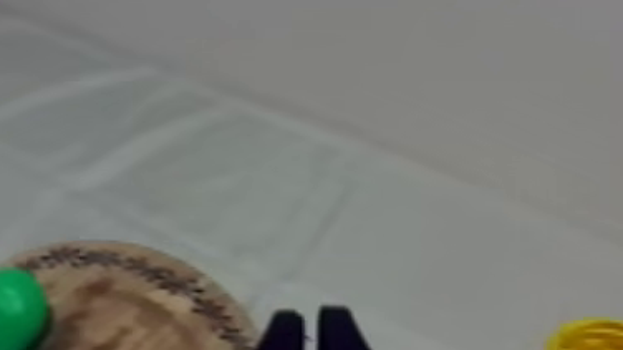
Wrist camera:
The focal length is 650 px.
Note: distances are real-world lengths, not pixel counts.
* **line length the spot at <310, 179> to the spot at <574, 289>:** 28.1 cm.
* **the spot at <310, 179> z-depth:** 64.6 cm.
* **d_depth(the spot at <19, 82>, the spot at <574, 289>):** 14.5 cm.
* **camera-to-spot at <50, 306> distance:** 51.4 cm.
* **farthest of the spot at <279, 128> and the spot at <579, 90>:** The spot at <279, 128>.
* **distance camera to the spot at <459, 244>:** 60.2 cm.
